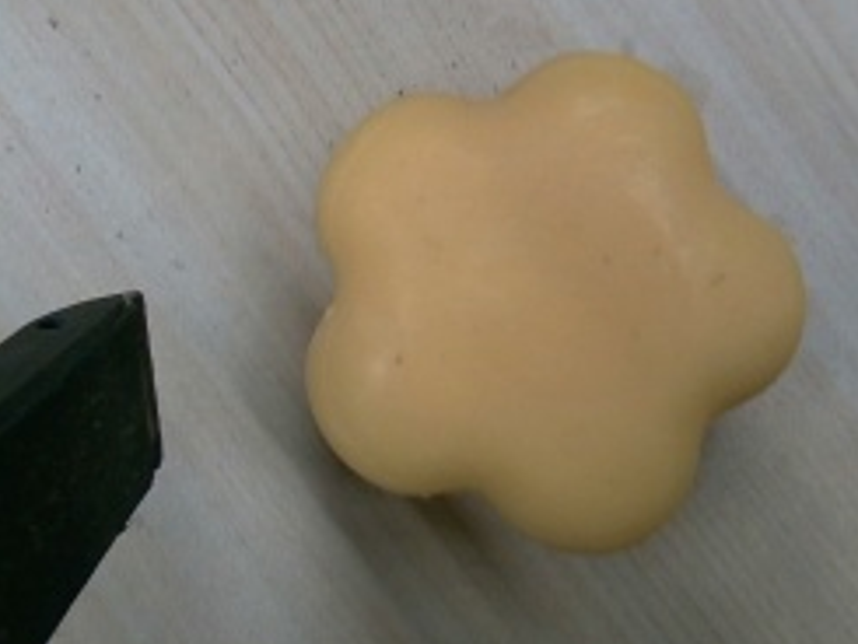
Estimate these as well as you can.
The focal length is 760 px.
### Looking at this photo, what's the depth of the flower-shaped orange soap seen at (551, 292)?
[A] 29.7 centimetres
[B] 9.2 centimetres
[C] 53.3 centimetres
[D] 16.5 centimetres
B

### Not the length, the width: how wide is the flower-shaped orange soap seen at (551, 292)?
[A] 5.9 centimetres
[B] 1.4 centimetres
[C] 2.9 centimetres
A

